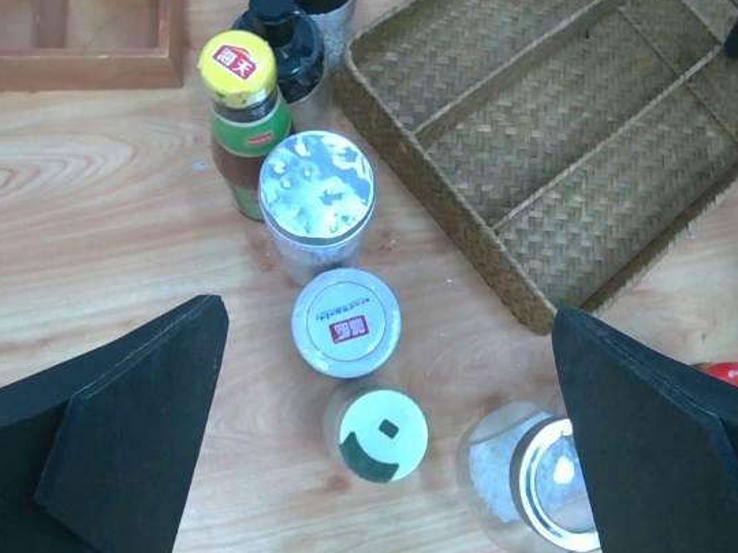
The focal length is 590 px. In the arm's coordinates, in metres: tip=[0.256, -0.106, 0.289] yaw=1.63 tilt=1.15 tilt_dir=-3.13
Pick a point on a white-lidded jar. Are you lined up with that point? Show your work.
White-lidded jar: pixel (347, 316)
Where the gripper would land, going straight down: (352, 361)
Offset right in the image ≈ -0.004 m
Offset up in the image ≈ 0.024 m
Image right, in the arm's axes = (cos(yaw), sin(yaw)) = (cos(1.63), sin(1.63)) = (-0.059, 0.998)
Image up, in the arm's axes = (-sin(yaw), cos(yaw)) = (-0.998, -0.059)
Move = offset right · image right + offset up · image up = -0.004 · (-0.059, 0.998) + 0.024 · (-0.998, -0.059) = (-0.024, -0.005) m
Goal = tip + move = (0.256, -0.106) + (-0.024, -0.005) = (0.232, -0.111) m
Distance to move = √((-0.024)² + (-0.005)²) = 0.025 m
Lined up (within 0.02 m)? 0.025 ≥ 0.02, so no
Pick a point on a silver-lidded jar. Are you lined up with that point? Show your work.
Silver-lidded jar: pixel (316, 179)
Where the gripper would land, going straight down: (352, 361)
Offset right in the image ≈ -0.023 m
Offset up in the image ≈ 0.083 m
Image right, in the arm's axes = (cos(yaw), sin(yaw)) = (cos(1.63), sin(1.63)) = (-0.059, 0.998)
Image up, in the arm's axes = (-sin(yaw), cos(yaw)) = (-0.998, -0.059)
Move = offset right · image right + offset up · image up = -0.023 · (-0.059, 0.998) + 0.083 · (-0.998, -0.059) = (-0.081, -0.028) m
Goal = tip + move = (0.256, -0.106) + (-0.081, -0.028) = (0.175, -0.134) m
Distance to move = √((-0.081)² + (-0.028)²) = 0.086 m
Lined up (within 0.02 m)? 0.086 ≥ 0.02, so no
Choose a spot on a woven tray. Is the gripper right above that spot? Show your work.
Woven tray: pixel (550, 100)
Where the gripper would land, going straight down: (352, 361)
Offset right in the image ≈ 0.158 m
Offset up in the image ≈ 0.219 m
Image right, in the arm's axes = (cos(yaw), sin(yaw)) = (cos(1.63), sin(1.63)) = (-0.059, 0.998)
Image up, in the arm's axes = (-sin(yaw), cos(yaw)) = (-0.998, -0.059)
Move = offset right · image right + offset up · image up = 0.158 · (-0.059, 0.998) + 0.219 · (-0.998, -0.059) = (-0.228, 0.145) m
Goal = tip + move = (0.256, -0.106) + (-0.228, 0.145) = (0.028, 0.039) m
Distance to move = √((-0.228)² + 0.145²) = 0.270 m
Lined up (within 0.02 m)? 0.270 ≥ 0.02, so no
